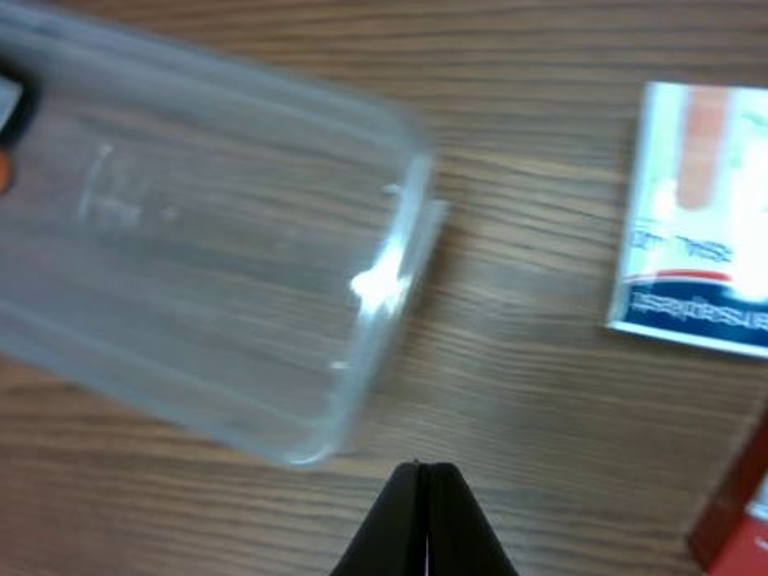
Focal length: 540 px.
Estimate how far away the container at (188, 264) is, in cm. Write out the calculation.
Actual size: about 20.9 cm
Opposite edges: (89, 388), (185, 47)
Size in the image = sqrt((185 - 89)^2 + (388 - 47)^2) = 354 px
Distance from the camera = focal length * actual size / size in the image = 540 * 20.9 / 354 = 31.9 cm
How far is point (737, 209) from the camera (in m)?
0.217
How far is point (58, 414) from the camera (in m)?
0.326
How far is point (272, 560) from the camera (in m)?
0.298
